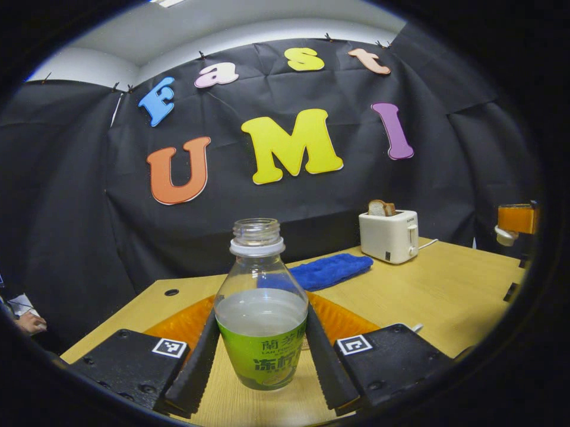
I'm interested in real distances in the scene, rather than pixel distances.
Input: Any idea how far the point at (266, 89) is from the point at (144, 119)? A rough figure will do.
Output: 61 centimetres
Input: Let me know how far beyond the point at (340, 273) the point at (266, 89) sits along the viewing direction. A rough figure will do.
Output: 18 centimetres
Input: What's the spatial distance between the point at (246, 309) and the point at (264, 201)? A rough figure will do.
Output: 55 centimetres
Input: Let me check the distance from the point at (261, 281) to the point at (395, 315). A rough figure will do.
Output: 31 centimetres
